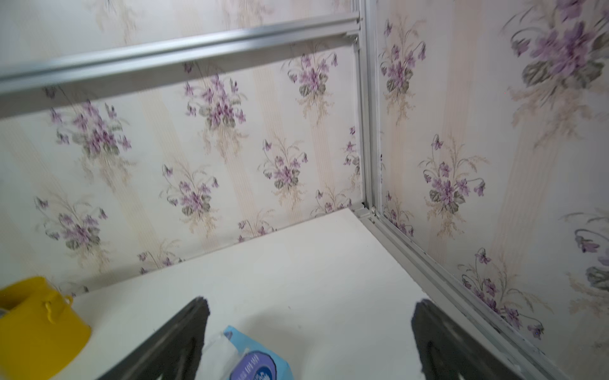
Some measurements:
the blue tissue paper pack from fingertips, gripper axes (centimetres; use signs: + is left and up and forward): 4.8, -16.6, 6.0
